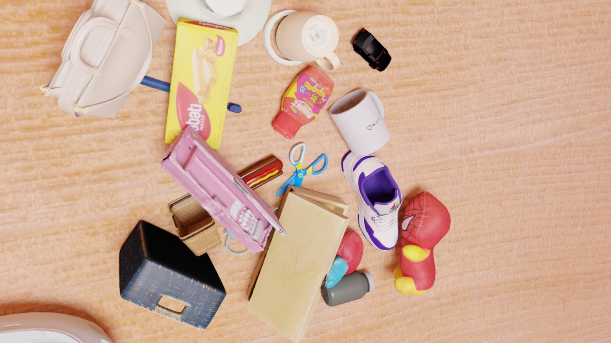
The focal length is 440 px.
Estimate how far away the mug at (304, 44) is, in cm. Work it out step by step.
Edge pixels: (275, 39), (339, 39)
Physical span ≈ 10.5 cm
Span in pixels = 339 - 275 = 64 px
Distance from the camera = focal length · physical span / span in pixels = 440 · 10.5 / 64 = 72.2 cm
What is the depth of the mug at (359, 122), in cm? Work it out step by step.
Edge pixels: (346, 93), (379, 149)
Physical span ≈ 12.3 cm
Span in pixels = √((379 - 346)² + (149 - 93)²) = 65 px
Distance from the camera = focal length · physical span / span in pixels = 440 · 12.3 / 65 = 83.3 cm
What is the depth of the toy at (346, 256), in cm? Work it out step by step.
Edge pixels: (354, 231), (330, 288)
Physical span ≈ 12.7 cm
Span in pixels = √((354 - 330)² + (288 - 231)²) = 62 px
Distance from the camera = focal length · physical span / span in pixels = 440 · 12.7 / 62 = 90.1 cm
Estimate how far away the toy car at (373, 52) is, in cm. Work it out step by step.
Edge pixels: (355, 35), (387, 66)
Physical span ≈ 8.6 cm
Span in pixels = √((387 - 355)² + (66 - 35)²) = 45 px
Distance from the camera = focal length · physical span / span in pixels = 440 · 8.6 / 45 = 84.1 cm
